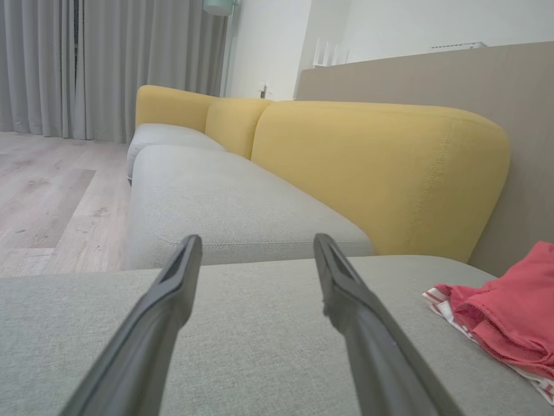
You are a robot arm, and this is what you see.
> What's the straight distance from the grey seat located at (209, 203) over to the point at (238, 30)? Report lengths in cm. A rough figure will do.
285 cm
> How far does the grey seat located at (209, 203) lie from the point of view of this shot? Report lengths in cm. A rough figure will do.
64 cm
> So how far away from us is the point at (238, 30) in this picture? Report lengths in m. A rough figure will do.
2.87 m
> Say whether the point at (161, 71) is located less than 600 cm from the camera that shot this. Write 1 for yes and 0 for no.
1
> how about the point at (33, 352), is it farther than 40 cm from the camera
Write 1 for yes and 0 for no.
0
